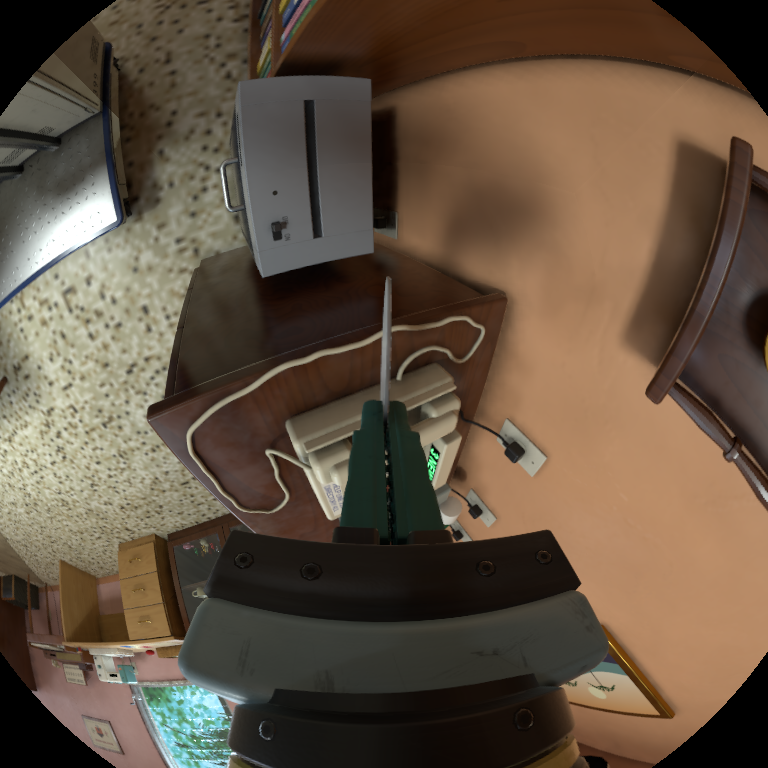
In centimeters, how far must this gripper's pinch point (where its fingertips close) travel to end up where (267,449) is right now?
20.6

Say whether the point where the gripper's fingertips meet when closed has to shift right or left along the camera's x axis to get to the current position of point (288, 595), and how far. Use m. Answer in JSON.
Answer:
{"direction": "left", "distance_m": 0.018}

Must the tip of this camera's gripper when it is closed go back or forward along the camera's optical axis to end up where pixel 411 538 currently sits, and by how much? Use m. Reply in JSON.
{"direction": "back", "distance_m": 0.099}

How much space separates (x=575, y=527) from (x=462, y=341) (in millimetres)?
420

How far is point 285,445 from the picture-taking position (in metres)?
0.341

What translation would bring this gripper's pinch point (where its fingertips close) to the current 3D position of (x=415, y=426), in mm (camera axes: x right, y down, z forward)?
(37, 32, 158)

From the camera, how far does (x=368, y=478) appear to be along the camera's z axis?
0.095 meters

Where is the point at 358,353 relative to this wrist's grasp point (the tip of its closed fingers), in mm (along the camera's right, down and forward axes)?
(-28, -51, 145)

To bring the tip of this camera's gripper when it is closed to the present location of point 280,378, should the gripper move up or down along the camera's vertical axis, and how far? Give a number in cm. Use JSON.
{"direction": "up", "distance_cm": 2.3}

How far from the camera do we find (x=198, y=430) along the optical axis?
0.257m

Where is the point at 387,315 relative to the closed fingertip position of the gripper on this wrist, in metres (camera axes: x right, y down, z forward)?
(0.002, -0.050, -0.034)

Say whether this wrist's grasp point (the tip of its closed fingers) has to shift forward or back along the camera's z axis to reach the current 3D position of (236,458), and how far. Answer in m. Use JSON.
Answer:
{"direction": "forward", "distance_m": 0.142}

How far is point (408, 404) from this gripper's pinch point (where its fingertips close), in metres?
0.163

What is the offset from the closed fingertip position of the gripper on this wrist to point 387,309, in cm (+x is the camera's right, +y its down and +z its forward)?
(0.2, -5.4, -3.2)

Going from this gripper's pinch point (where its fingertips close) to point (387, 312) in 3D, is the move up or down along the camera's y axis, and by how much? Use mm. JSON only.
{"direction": "up", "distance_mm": 52}

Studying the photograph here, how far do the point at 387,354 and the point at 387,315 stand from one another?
0.79 inches

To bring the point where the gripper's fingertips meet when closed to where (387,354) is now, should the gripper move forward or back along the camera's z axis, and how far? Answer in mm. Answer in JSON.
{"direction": "back", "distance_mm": 38}

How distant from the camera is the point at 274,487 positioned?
0.382 m

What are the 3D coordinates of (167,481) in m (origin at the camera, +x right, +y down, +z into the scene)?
(-1.163, 0.524, 1.139)
